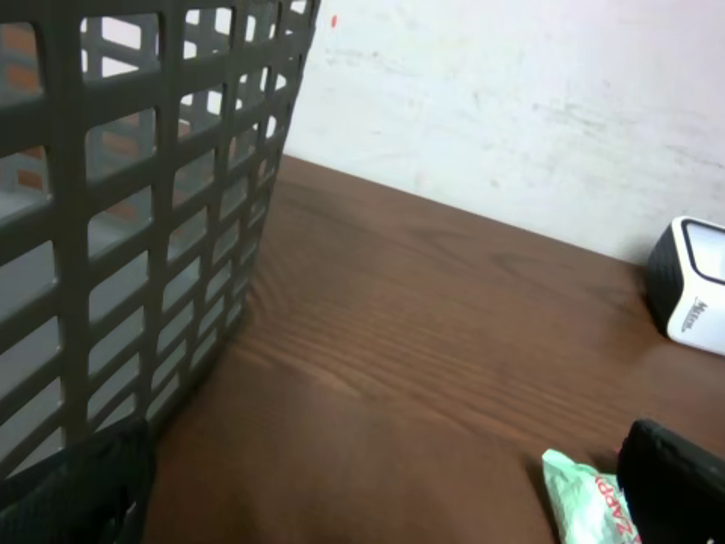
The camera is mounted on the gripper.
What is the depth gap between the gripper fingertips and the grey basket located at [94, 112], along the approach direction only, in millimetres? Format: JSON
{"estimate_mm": 40}
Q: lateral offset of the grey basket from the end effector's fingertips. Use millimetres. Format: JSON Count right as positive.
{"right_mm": -63}
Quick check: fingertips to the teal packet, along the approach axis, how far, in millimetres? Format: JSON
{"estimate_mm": 109}
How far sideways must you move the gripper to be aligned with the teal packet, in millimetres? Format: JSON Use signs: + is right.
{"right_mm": 111}
